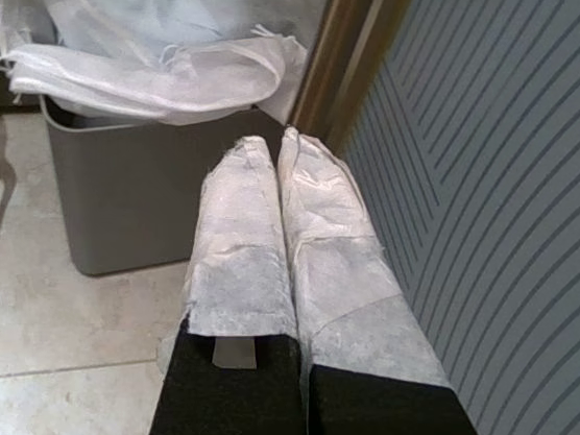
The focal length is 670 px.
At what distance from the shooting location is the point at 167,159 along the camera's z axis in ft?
2.067

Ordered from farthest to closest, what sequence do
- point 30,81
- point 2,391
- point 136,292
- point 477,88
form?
1. point 136,292
2. point 2,391
3. point 30,81
4. point 477,88

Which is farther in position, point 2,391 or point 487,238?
point 2,391

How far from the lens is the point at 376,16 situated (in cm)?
35.5

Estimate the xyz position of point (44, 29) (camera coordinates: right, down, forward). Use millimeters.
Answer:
(-230, -176, 600)

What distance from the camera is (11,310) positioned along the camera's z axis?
0.757m

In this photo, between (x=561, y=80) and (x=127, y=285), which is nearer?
(x=561, y=80)

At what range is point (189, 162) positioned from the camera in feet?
2.115

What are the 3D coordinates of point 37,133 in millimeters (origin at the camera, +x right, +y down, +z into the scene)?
(-350, -117, 893)

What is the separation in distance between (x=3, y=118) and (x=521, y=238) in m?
0.764

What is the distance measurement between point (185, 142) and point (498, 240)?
33.3 cm

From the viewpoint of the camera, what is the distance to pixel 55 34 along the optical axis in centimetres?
60.7

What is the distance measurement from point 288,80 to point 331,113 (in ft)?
0.450

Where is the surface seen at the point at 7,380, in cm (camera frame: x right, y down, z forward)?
(-30.9, 17.8, 71.4)

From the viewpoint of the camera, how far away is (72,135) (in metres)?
0.562

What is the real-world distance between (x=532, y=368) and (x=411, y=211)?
13.2 cm

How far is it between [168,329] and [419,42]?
19.52 inches

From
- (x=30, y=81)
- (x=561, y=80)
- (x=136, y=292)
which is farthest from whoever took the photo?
(x=136, y=292)

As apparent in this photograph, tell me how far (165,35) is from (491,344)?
39.8 cm

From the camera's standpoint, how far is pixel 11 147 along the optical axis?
2.869 feet

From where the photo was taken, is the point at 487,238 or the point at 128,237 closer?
the point at 487,238

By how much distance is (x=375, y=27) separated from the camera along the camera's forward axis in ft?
1.186

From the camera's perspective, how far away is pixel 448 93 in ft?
1.286
